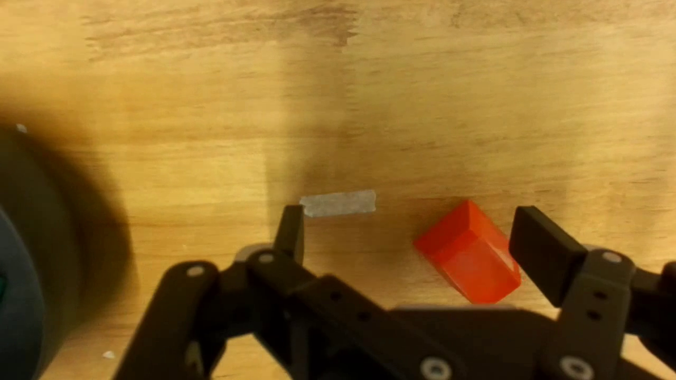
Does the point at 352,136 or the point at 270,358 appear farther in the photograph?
the point at 270,358

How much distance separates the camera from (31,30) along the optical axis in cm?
19.3

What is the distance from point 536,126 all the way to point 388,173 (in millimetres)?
76

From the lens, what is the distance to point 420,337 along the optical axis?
7.5cm

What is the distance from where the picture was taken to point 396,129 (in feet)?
0.648

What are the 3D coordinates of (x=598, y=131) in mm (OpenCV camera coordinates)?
(128, -30, 192)

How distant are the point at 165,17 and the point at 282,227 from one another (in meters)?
0.128

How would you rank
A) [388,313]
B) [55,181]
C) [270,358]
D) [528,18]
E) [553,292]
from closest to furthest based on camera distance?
1. [388,313]
2. [553,292]
3. [528,18]
4. [55,181]
5. [270,358]

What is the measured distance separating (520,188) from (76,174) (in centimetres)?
24.1

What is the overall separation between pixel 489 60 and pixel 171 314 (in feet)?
0.564

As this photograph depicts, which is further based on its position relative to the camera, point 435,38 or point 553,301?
point 435,38

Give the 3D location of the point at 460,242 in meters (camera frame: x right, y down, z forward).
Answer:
(0.056, 0.024, 0.181)

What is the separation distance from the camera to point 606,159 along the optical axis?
196 millimetres

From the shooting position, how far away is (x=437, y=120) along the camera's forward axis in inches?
7.67

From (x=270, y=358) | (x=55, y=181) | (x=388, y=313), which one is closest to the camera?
(x=388, y=313)

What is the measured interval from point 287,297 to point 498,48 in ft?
0.512

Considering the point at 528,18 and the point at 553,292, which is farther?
the point at 528,18

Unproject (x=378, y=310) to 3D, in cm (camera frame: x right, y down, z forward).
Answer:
(0.9, 2.6, 8.6)

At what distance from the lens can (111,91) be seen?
20.0 centimetres

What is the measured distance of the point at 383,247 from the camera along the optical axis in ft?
0.713

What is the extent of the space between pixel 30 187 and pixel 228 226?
0.091 metres

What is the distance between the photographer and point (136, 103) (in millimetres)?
201

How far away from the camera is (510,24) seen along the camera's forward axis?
180 mm
